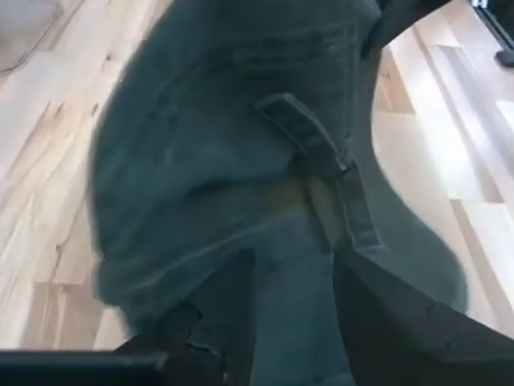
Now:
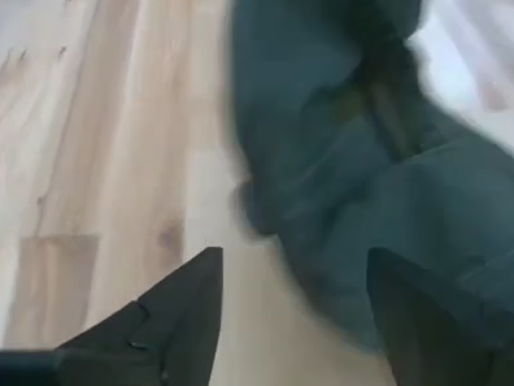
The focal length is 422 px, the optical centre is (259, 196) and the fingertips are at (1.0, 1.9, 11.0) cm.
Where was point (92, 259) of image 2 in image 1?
[99, 311]
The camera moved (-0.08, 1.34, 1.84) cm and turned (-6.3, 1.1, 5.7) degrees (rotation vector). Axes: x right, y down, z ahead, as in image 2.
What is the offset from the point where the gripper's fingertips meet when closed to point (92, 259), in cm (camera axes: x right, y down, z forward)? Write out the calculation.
In image 1: (99, 311)
Lens distortion: small
Without the rotation = (99, 311) rotated by (6.3, -1.1, -5.7) degrees = (104, 278)
Disparity in y = 278 − 259 = 19 px
Pixels from centre = 278 − 196 = 82 px
Depth = (focal length × move down − pixels from centre × move ahead) ÷ disparity = (422 × 1.34 − 82 × 1.84) ÷ 19 = (565.48 − 150.88) ÷ 19 = 414.6 ÷ 19 = 21.8 cm
Right of the camera = (x − centre x) × depth ÷ focal length = (92 − 259) × 21.8 ÷ 422 = -8.6 cm
Down from the camera = (y − centre y) × depth ÷ focal length = (259 − 196) × 21.8 ÷ 422 = 3.3 cm
Offset = (right, down, depth) − fingertips = (-8.6, 3.3, 21.8) − (1.0, 1.9, 11.0) = (-9.6, 1.4, 10.8) cm
Between the fingers? no
